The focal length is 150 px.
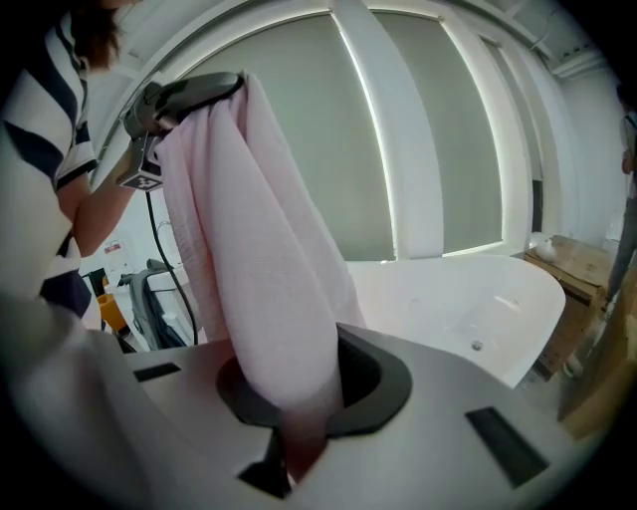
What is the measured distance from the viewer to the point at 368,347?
69mm

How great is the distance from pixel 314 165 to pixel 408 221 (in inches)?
23.26

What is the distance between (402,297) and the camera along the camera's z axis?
2.236 feet

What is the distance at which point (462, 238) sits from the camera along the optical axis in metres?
0.800

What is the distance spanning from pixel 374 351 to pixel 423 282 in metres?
0.782

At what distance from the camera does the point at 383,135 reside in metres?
0.679

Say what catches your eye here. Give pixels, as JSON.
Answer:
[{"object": "cloth", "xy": [270, 300]}]

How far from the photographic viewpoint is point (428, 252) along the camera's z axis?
689 millimetres

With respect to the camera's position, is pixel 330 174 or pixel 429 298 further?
pixel 330 174

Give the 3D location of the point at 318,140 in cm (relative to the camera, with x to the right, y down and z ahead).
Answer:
(-2.0, -62.6, 74.9)

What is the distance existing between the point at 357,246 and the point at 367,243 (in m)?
0.064

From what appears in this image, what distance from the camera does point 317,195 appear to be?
32.85 inches

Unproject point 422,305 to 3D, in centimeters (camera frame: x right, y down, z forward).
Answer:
(51.9, 28.1, 66.8)

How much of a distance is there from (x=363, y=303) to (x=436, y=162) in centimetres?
77.4

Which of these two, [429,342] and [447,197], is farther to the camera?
[447,197]

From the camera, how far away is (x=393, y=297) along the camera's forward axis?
68.3 centimetres

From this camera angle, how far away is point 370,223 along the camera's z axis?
2.827 feet
